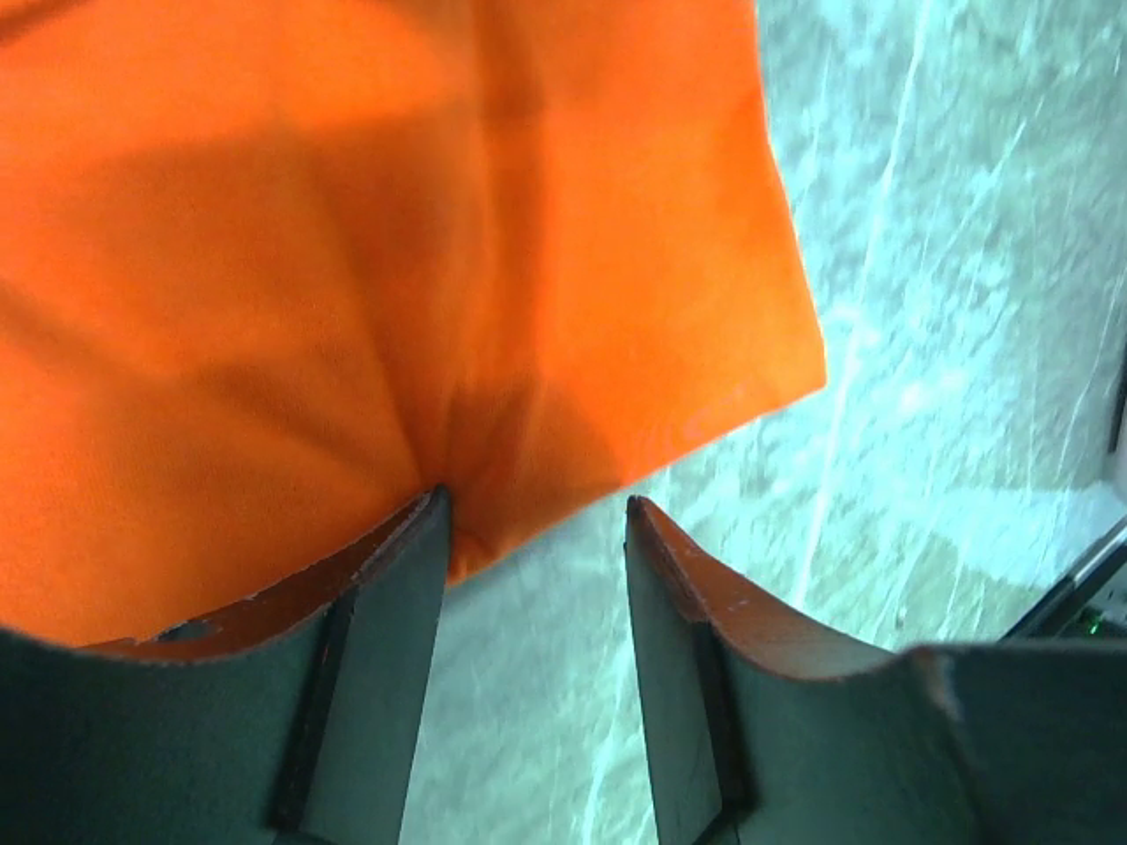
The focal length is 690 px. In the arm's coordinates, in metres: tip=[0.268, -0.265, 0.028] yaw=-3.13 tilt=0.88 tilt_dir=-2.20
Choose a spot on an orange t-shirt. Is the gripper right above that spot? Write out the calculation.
Orange t-shirt: pixel (342, 256)
Where the gripper would land: (504, 494)
Offset right in the picture: about -0.033 m
Offset up in the picture: about 0.052 m
Picture right, in the arm's axes = (cos(yaw), sin(yaw)) = (cos(-3.13), sin(-3.13)) = (-1.000, -0.012)
Picture up, in the arm's axes = (-sin(yaw), cos(yaw)) = (0.012, -1.000)
Move = offset right * picture right + offset up * picture up = -0.033 * (-1.000, -0.012) + 0.052 * (0.012, -1.000) = (0.034, -0.052) m
New position = tip + move = (0.268, -0.265) + (0.034, -0.052) = (0.302, -0.317) m
Length of the move = sqrt(0.034^2 + (-0.052)^2) = 0.062 m
Lined up (within 0.02 m)? 0.062 >= 0.02, so no
